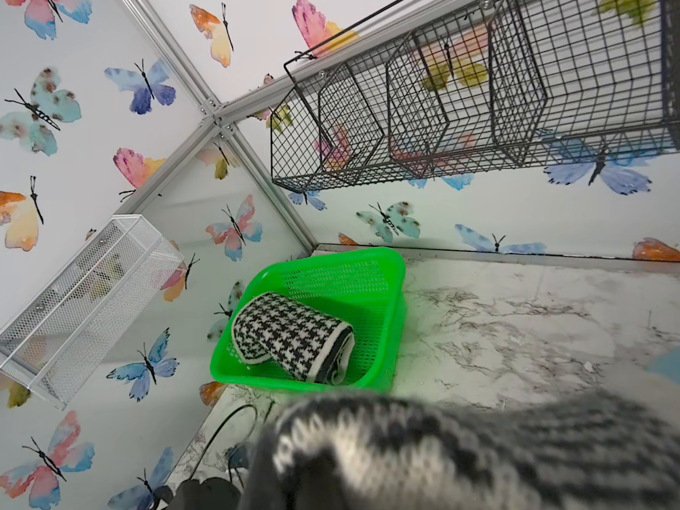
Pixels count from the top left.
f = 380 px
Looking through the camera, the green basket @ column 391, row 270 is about 0.698 m away.
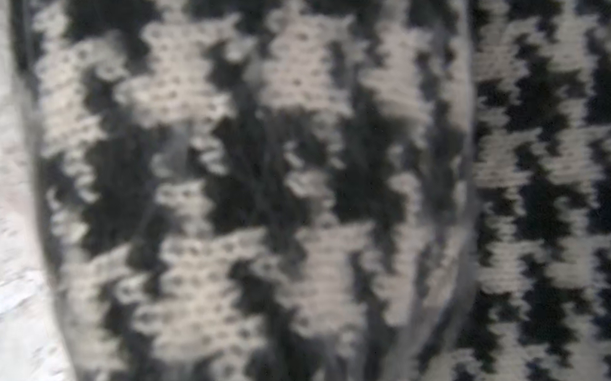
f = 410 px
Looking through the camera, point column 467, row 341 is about 0.119 m away.
